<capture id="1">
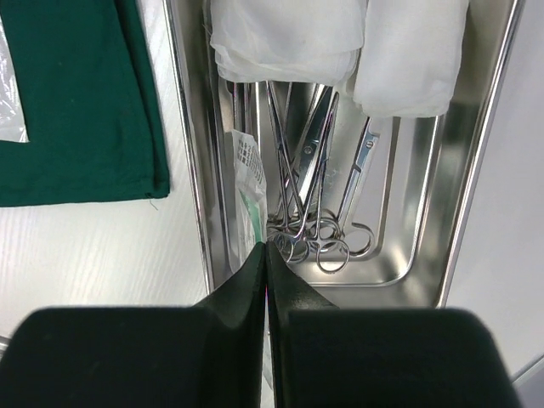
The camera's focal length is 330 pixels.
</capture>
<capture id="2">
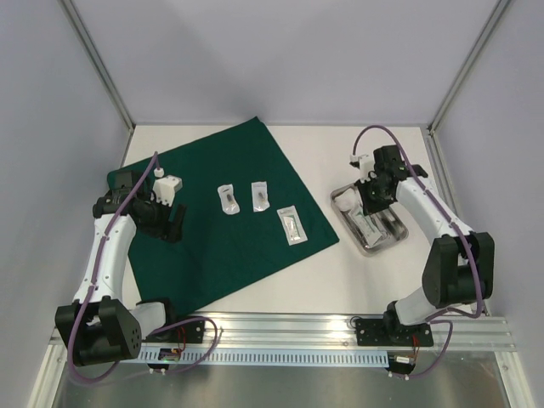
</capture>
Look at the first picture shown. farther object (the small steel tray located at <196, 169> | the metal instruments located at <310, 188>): the metal instruments
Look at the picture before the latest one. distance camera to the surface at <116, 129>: 218 millimeters
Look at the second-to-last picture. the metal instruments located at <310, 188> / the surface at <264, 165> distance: 36 millimeters
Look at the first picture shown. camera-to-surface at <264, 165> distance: 224 millimeters
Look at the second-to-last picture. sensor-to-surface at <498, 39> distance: 151 millimeters
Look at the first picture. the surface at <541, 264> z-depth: 255 millimeters
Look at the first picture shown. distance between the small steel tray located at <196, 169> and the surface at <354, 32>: 112 millimeters
